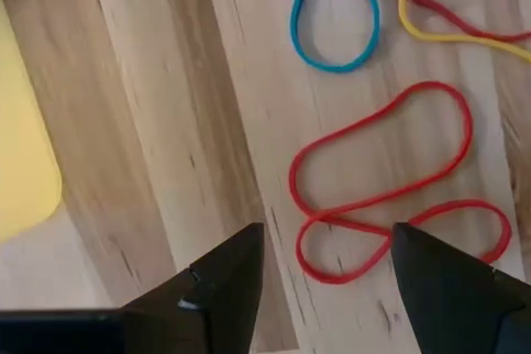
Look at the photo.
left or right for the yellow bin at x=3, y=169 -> Left
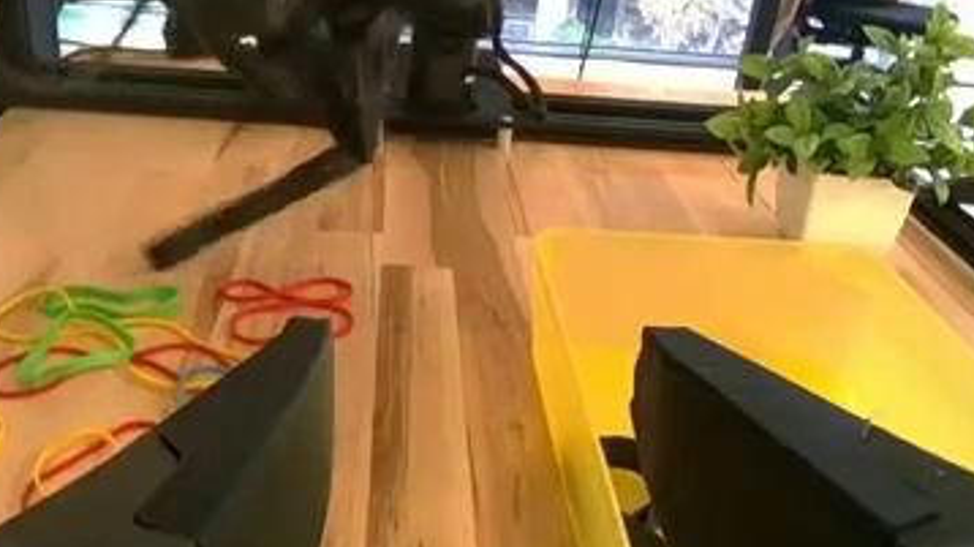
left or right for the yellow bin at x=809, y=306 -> Right
